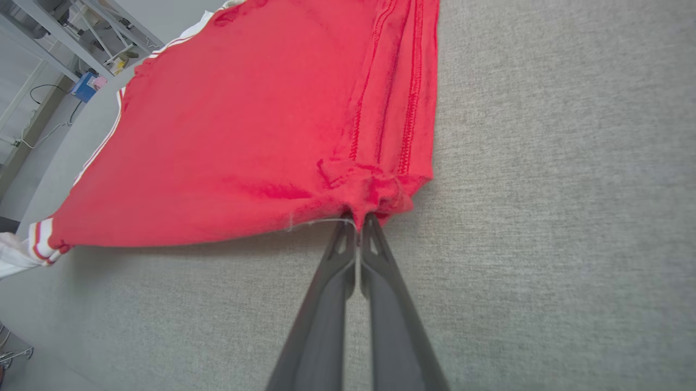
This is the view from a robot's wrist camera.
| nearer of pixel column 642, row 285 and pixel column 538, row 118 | Pixel column 642, row 285. |
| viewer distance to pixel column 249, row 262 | 17.8 centimeters. |
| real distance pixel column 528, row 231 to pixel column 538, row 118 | 5.9 centimeters. |
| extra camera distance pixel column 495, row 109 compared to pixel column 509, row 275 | 2.5 centimeters. |
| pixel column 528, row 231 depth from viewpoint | 11.9 centimeters. |
